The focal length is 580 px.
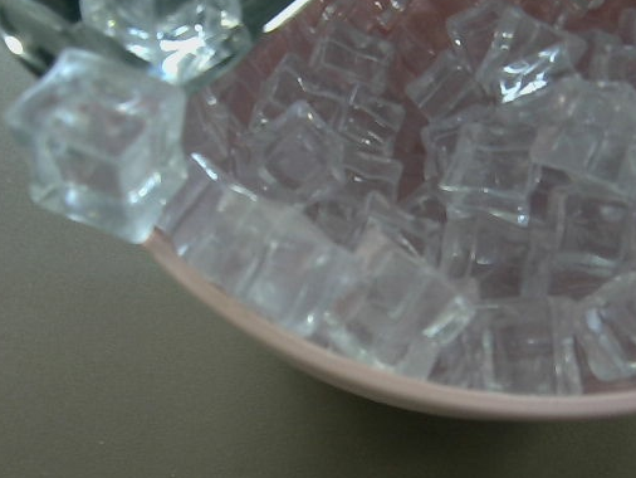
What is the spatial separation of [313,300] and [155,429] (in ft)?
0.338

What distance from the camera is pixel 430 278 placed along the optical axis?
12.1cm

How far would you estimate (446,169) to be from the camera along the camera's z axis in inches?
7.21

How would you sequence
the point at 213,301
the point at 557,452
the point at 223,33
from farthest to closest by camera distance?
the point at 557,452, the point at 223,33, the point at 213,301

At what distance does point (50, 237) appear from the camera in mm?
223

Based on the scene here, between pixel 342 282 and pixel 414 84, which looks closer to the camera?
pixel 342 282

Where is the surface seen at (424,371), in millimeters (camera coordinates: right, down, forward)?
(20, 25, 111)

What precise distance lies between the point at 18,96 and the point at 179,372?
144 millimetres

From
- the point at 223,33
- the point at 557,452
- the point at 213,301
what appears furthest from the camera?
the point at 557,452

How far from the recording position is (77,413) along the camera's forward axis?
0.191 metres

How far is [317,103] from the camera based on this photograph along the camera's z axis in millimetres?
190

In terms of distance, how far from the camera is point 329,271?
117 millimetres

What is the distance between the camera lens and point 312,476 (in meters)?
0.180

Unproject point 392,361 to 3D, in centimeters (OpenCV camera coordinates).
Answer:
(1.4, 2.4, 11.1)

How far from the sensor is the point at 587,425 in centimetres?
18.7

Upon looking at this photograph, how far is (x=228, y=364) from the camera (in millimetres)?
198

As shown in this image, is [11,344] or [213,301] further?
[11,344]

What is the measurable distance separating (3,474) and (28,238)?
86 millimetres

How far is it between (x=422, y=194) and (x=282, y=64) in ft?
0.203

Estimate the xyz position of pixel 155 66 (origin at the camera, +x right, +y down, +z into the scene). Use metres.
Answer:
(-0.034, -0.036, 0.123)

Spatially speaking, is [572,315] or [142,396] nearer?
[572,315]

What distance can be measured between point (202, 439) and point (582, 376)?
0.388 ft

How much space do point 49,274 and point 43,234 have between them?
18 millimetres
